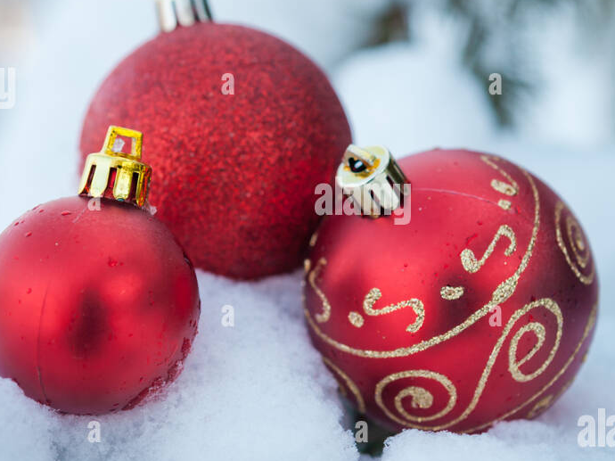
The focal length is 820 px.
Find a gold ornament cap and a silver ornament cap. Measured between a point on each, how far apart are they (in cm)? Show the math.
Gold ornament cap: at (118, 169), depth: about 16.9 cm
Silver ornament cap: at (371, 179), depth: about 17.6 cm
Gap in the image plane: about 5.2 cm
Depth gap = 17.6 - 16.9 = 0.7 cm
Total distance = sqrt(gap in the image plane^2 + depth gap^2) = sqrt(5.2^2 + 0.7^2) = 5.2 cm
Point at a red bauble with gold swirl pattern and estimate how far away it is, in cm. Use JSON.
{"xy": [448, 292], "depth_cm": 17.3}
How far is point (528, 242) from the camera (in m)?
0.180
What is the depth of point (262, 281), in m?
0.211
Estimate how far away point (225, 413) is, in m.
0.174
